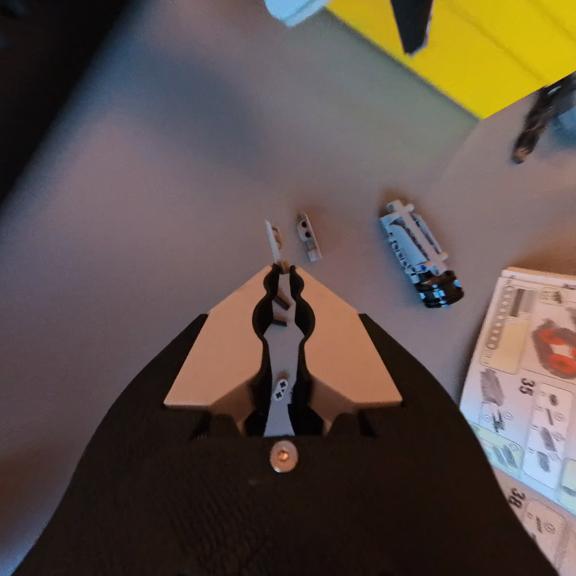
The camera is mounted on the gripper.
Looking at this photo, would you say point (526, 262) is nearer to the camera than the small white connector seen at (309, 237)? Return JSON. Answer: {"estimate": false}
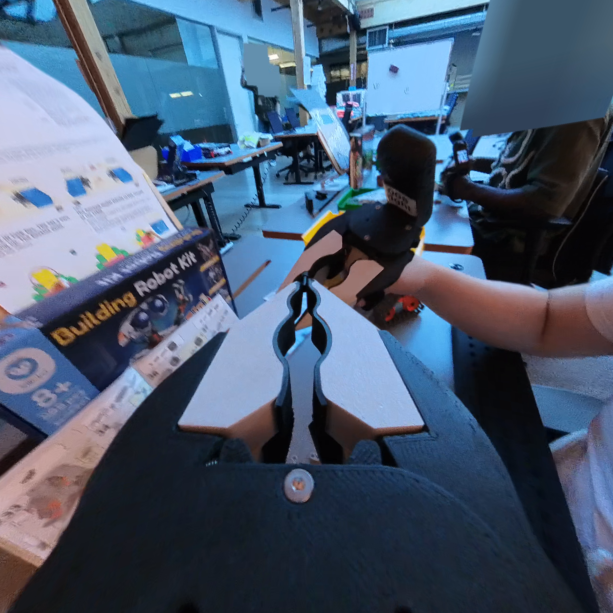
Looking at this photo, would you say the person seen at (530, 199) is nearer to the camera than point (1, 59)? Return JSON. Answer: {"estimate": false}
